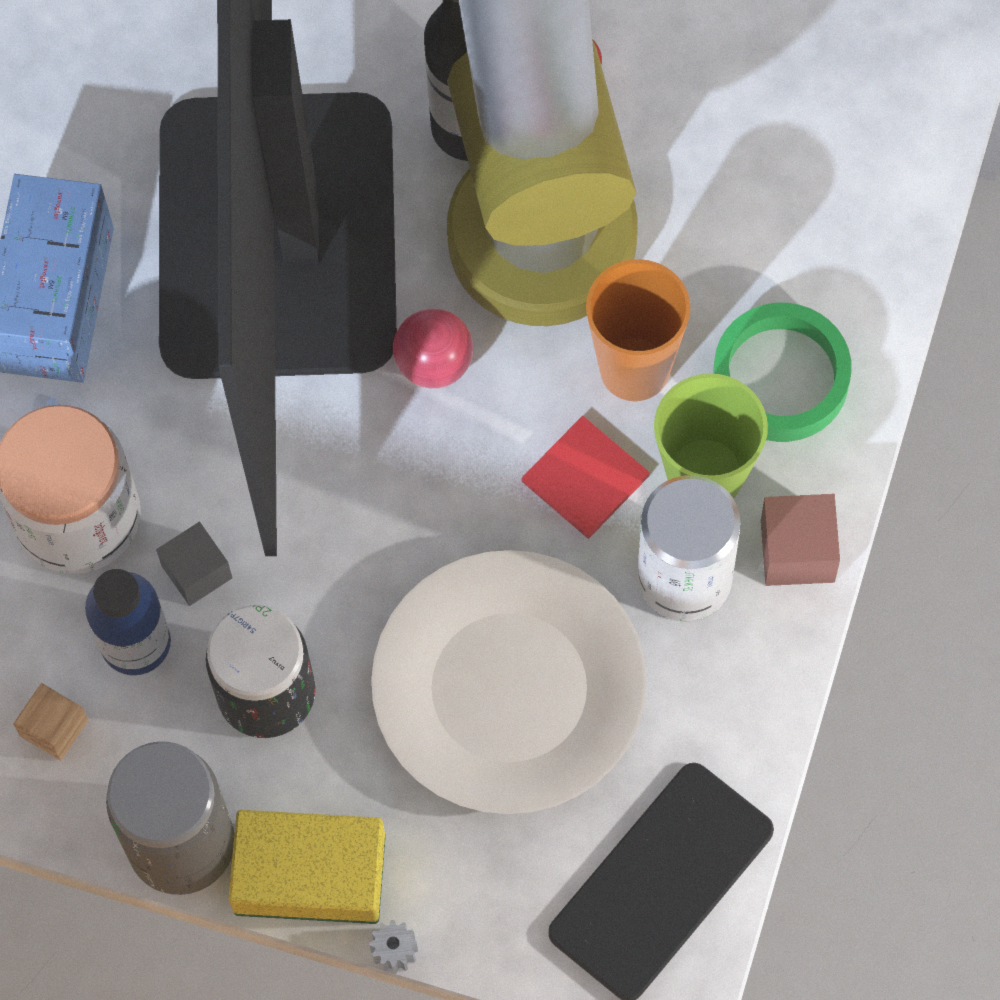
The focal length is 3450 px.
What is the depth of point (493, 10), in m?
2.082
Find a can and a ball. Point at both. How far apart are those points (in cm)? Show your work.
Can: pixel (687, 547), depth ~ 228.7 cm
Ball: pixel (433, 348), depth ~ 241.1 cm
Difference in the image plane ~ 21.9 cm
Depth difference = 241.1 - 228.7 = 12.4 cm
Straight-line distance = sqrt(difference in the image plane**2 + depth difference**2) = sqrt(21.9**2 + 12.4**2) = 25.2 cm
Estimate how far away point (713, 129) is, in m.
2.525
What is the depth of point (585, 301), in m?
2.447
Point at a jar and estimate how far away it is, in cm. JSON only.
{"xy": [68, 489], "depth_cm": 231.9}
